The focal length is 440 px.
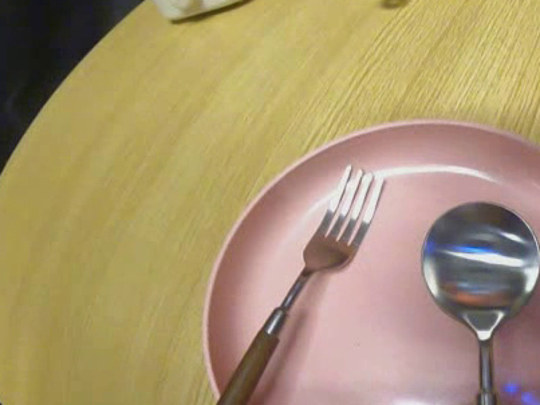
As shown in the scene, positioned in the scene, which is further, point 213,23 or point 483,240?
point 213,23

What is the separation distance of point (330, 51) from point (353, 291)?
0.718 feet

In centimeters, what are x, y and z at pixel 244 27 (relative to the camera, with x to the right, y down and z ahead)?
(-4.3, -19.0, 40.5)

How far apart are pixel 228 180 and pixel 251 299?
0.340 ft

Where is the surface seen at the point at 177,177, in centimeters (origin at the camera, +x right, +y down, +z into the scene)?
(-7.1, -2.2, 32.7)

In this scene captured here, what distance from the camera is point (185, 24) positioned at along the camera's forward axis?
465 millimetres

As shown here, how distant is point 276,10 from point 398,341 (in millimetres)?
363

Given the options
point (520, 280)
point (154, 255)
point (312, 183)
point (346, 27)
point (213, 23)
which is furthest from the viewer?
point (213, 23)

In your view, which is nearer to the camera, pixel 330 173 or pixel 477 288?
pixel 477 288

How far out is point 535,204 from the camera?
0.188 metres

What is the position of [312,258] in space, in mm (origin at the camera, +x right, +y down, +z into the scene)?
(22, 32, 224)

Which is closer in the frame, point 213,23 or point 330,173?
point 330,173

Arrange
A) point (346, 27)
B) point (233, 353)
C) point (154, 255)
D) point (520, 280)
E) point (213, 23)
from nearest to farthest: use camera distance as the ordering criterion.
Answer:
point (520, 280) → point (233, 353) → point (154, 255) → point (346, 27) → point (213, 23)

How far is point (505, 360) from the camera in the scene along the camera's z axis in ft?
0.534

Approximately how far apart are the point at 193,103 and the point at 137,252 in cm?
14.3

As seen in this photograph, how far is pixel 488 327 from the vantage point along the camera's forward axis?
13.4 cm

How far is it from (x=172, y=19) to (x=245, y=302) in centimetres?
39.1

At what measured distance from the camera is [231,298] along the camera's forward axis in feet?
0.741

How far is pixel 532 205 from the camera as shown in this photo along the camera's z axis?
0.189 m

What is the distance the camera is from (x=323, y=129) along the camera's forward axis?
28.7 centimetres

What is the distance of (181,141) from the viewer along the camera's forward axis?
34.7cm

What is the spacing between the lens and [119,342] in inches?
11.19

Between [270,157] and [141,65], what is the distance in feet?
0.867
